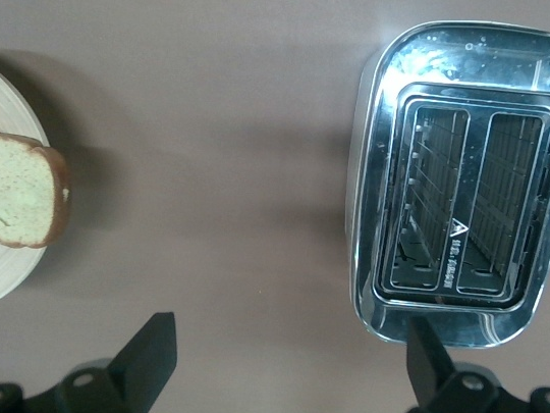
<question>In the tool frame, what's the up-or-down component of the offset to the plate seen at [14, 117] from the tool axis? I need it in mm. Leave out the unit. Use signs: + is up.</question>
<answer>+98</answer>
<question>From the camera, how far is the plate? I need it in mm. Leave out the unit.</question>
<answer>436</answer>
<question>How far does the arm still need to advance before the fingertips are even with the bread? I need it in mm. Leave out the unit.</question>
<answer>262</answer>
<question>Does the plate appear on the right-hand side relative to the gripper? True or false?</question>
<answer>false</answer>
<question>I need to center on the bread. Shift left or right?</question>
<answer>left</answer>
